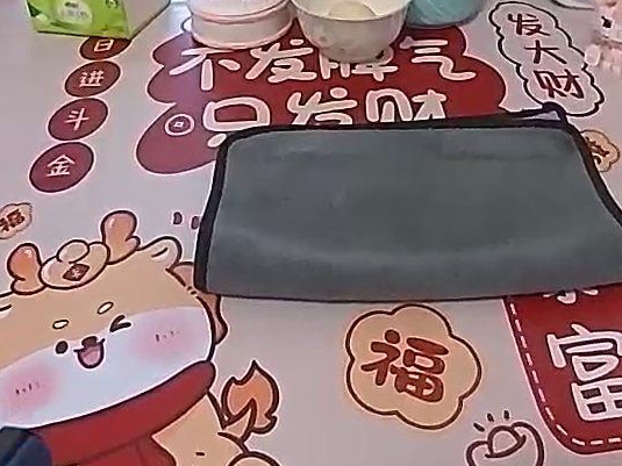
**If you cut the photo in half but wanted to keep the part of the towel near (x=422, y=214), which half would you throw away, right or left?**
left

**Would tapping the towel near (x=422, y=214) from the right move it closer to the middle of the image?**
yes

